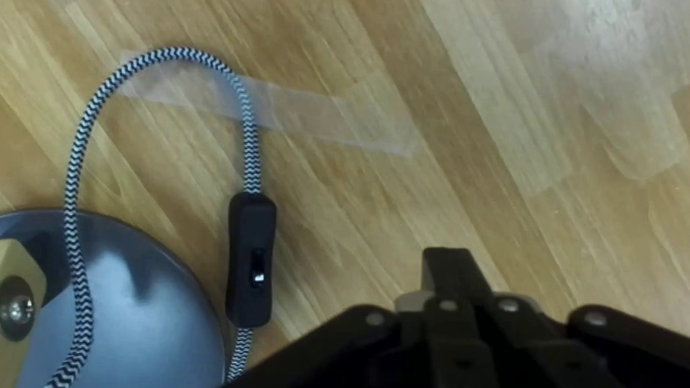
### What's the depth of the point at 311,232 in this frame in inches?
~9.5 inches

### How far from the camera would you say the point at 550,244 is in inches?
~9.9 inches

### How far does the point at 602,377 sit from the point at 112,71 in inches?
~8.3 inches

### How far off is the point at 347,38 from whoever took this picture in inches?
~8.9 inches

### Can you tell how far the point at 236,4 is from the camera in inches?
~8.7 inches

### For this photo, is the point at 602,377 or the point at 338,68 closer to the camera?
the point at 602,377

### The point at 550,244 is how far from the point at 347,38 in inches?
~5.3 inches

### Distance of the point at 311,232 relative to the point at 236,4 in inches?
~4.0 inches

